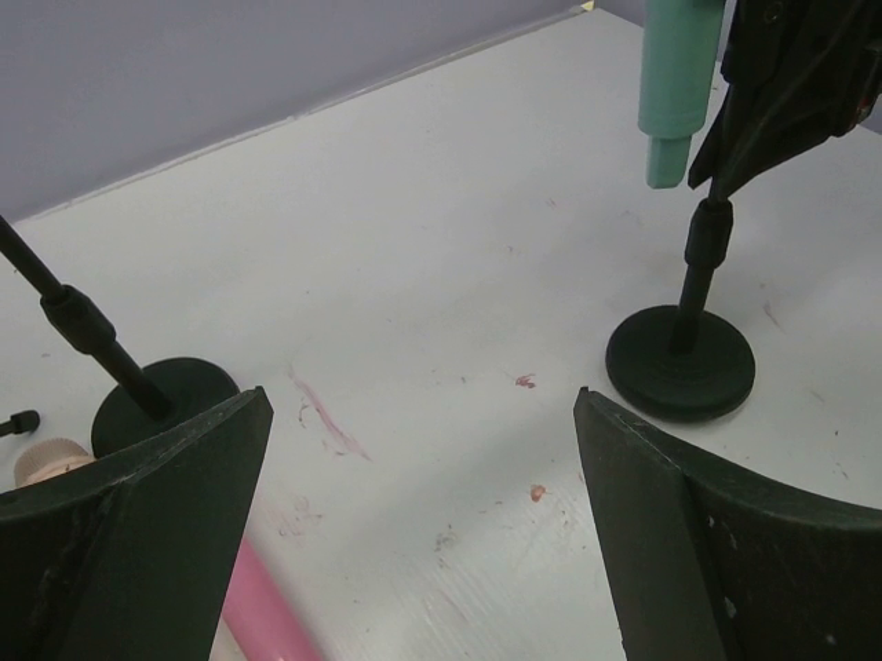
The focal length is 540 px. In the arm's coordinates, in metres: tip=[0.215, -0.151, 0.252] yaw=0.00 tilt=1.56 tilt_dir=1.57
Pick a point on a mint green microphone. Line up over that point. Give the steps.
Mint green microphone: at (677, 83)
Going straight down, the gripper lands at: (447, 609)
Offset right in the picture ≈ 0.115 m
Offset up in the picture ≈ 0.170 m
Picture right, in the arm's axes = (cos(yaw), sin(yaw)) = (cos(0.00), sin(0.00)) = (1.000, 0.000)
Picture up, in the arm's axes = (-sin(yaw), cos(yaw)) = (0.000, 1.000)
Move = offset right × picture right + offset up × picture up = 0.115 × (1.000, 0.000) + 0.170 × (0.000, 1.000) = (0.115, 0.170) m
New position = tip + move = (0.215, -0.151) + (0.115, 0.170) = (0.330, 0.019) m
Length of the move = √(0.115² + 0.170²) = 0.205 m
Already lined up (within 0.02 m)? 0.205 ≥ 0.02, so no
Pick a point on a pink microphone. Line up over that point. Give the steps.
Pink microphone: at (269, 618)
Going straight down, the gripper lands at: (447, 609)
Offset right in the picture ≈ -0.102 m
Offset up in the picture ≈ -0.011 m
Picture right, in the arm's axes = (cos(yaw), sin(yaw)) = (cos(0.00), sin(0.00)) = (1.000, 0.000)
Picture up, in the arm's axes = (-sin(yaw), cos(yaw)) = (0.000, 1.000)
Move = offset right × picture right + offset up × picture up = -0.102 × (1.000, 0.000) + (-0.011) × (0.000, 1.000) = (-0.102, -0.011) m
New position = tip + move = (0.215, -0.151) + (-0.102, -0.011) = (0.113, -0.162) m
Length of the move = √((-0.102)² + (-0.011)²) = 0.103 m
Already lined up (within 0.02 m)? 0.103 ≥ 0.02, so no
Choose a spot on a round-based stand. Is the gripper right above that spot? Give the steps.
Round-based stand: at (680, 361)
Going straight down, the gripper lands at: (447, 609)
Offset right in the picture ≈ 0.185 m
Offset up in the picture ≈ 0.173 m
Picture right, in the arm's axes = (cos(yaw), sin(yaw)) = (cos(0.00), sin(0.00)) = (1.000, 0.000)
Picture up, in the arm's axes = (-sin(yaw), cos(yaw)) = (0.000, 1.000)
Move = offset right × picture right + offset up × picture up = 0.185 × (1.000, 0.000) + 0.173 × (0.000, 1.000) = (0.185, 0.173) m
New position = tip + move = (0.215, -0.151) + (0.185, 0.173) = (0.400, 0.022) m
Length of the move = √(0.185² + 0.173²) = 0.253 m
Lined up (within 0.02 m)? 0.253 ≥ 0.02, so no
